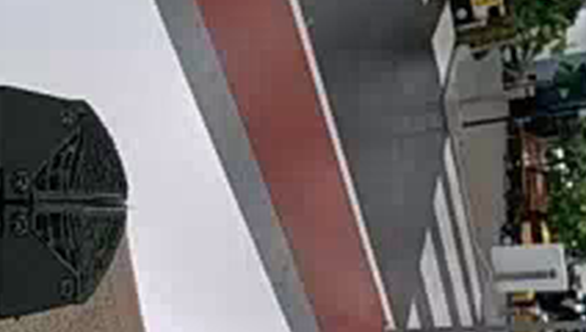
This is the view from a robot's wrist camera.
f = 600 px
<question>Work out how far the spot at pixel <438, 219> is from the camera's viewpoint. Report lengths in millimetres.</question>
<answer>~5307 millimetres.</answer>
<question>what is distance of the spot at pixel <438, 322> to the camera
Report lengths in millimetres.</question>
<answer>~4781 millimetres.</answer>
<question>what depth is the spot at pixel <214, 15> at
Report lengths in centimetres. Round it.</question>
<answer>~220 centimetres.</answer>
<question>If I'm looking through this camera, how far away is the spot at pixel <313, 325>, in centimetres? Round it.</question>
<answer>~258 centimetres.</answer>
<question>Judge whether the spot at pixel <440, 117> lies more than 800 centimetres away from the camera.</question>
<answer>No.</answer>
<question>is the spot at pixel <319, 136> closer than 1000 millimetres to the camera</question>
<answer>No.</answer>
